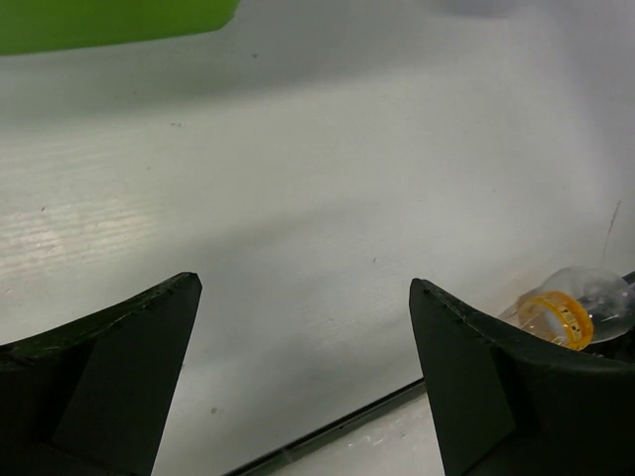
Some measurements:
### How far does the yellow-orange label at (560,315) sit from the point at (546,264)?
7.6cm

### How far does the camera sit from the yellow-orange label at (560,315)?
33.1cm from the camera.

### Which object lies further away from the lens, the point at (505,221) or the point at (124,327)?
That would be the point at (505,221).

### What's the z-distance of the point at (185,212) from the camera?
It's about 25.9cm away.

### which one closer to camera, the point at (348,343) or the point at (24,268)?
Should be the point at (24,268).

